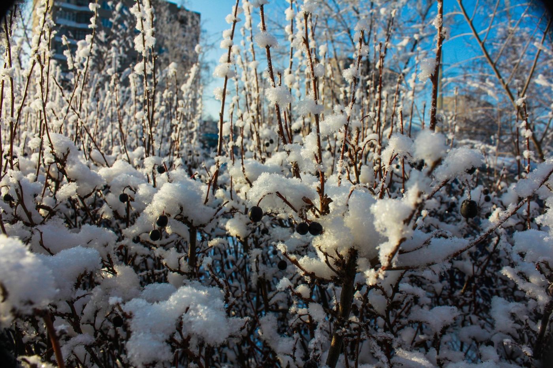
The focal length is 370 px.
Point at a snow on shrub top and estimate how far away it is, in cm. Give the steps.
Pixel: (167, 319)
Edges: (126, 342), (224, 309)
Span in pixels = √((224 - 126)² + (342 - 309)²) = 103 px
Real span ≈ 6.1 cm
Distance = focal length × real span / span in pixels = 370 × 6.1 / 103 = 21.9 cm
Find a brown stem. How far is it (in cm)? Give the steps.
Pixel: (343, 309)
Edges: (331, 367), (354, 249)
Span in pixels = √((354 - 331)² + (367 - 249)²) = 120 px
Real span ≈ 8.5 cm
Distance = focal length × real span / span in pixels = 370 × 8.5 / 120 = 26.2 cm
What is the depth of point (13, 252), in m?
0.16
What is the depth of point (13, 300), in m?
0.15
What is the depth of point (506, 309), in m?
0.37
